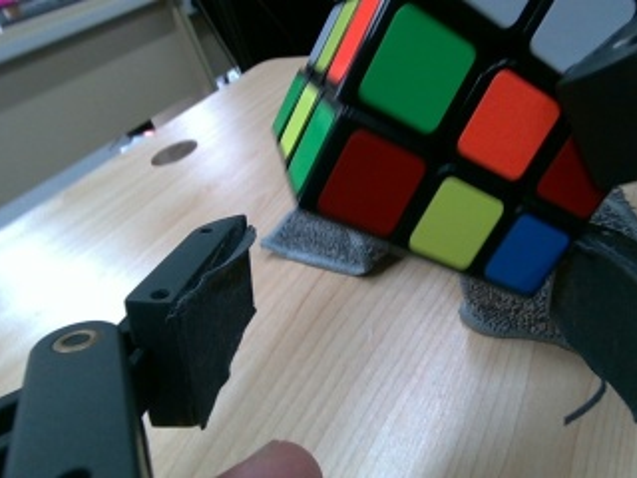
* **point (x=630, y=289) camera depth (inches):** 2.9
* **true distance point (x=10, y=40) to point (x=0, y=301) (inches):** 53.3
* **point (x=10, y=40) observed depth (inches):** 52.4
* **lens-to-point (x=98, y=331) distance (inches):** 2.8
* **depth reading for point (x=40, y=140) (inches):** 57.0
